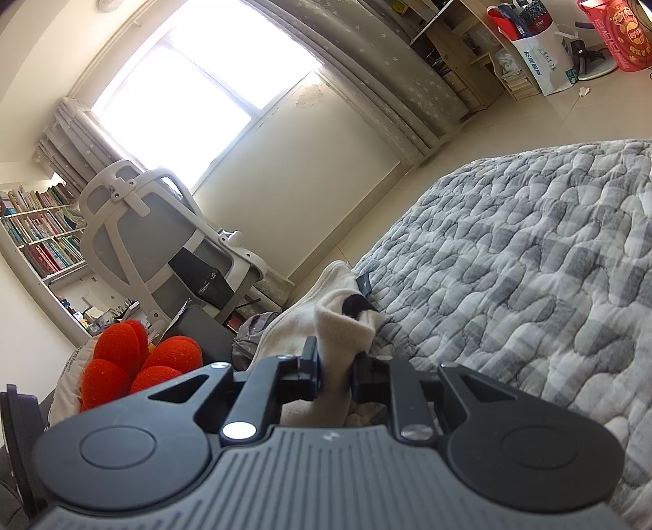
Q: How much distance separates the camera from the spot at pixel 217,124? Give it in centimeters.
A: Around 196 cm
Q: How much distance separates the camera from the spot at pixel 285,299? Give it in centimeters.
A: Around 209 cm
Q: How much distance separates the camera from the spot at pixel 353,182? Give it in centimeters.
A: Around 215 cm
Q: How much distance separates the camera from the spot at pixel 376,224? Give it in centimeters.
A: Around 187 cm
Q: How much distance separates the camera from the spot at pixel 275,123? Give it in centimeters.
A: Around 200 cm
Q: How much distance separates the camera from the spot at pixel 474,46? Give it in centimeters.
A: Around 154 cm
